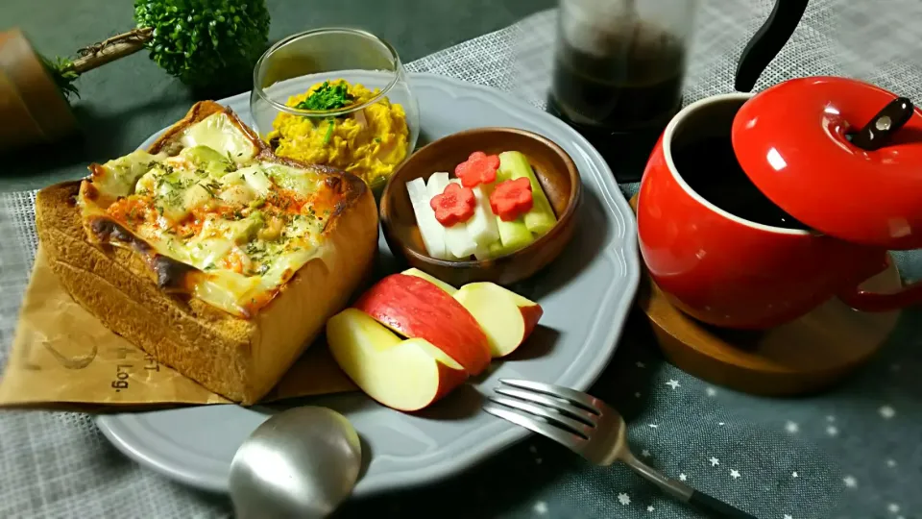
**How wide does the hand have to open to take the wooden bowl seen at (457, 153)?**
Around 10 cm

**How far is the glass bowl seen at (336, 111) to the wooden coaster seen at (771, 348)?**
Around 23 cm

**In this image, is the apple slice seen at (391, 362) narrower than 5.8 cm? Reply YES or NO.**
YES

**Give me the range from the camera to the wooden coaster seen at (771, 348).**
Around 46 cm

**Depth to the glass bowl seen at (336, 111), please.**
Around 53 cm

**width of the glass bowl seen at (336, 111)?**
Around 7 cm

